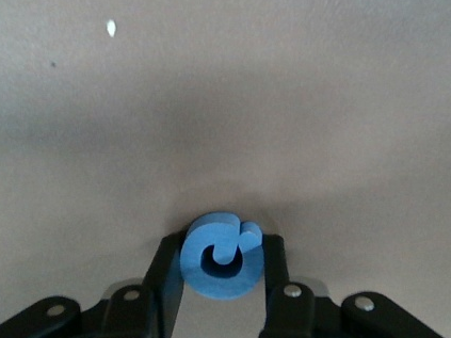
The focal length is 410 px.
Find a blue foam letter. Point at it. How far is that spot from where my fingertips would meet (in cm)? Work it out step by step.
Where the fingertips would meet: at (221, 258), depth ≈ 16.4 cm
Blue foam letter: at (220, 258), depth ≈ 15.2 cm
Ahead = object depth - fingertip depth = 15.2 - 16.4 = -1.2 cm
Right of the fingertips ≈ 0.0 cm
Down from the fingertips ≈ -0.4 cm
Distance = sqrt(ahead^2 + right^2 + down^2) = sqrt((-1.2)^2 + 0.0^2 + (-0.4)^2) = 1.3 cm
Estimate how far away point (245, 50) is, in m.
0.147
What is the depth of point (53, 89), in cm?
15.2
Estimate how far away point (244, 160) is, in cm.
15.5
